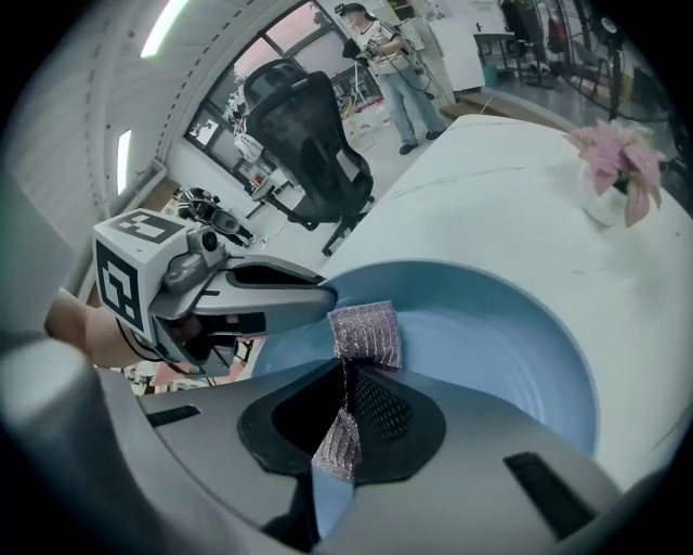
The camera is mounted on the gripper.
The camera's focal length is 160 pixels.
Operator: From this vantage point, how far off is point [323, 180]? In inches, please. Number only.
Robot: 28.4
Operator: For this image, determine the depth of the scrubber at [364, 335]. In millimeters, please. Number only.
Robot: 108
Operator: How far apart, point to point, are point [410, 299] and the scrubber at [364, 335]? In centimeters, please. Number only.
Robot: 4.2
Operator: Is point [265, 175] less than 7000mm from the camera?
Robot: Yes.
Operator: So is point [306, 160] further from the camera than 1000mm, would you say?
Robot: No.
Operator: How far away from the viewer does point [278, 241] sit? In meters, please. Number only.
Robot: 2.020
